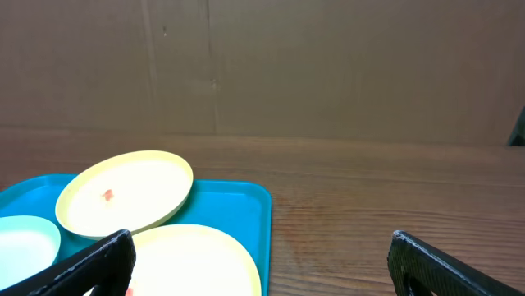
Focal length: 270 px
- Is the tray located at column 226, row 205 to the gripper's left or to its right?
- Left.
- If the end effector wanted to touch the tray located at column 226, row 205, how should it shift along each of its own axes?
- 2.0 inches to the left, 6.9 inches down and 10.0 inches forward.
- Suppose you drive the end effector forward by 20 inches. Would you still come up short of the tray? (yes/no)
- No.
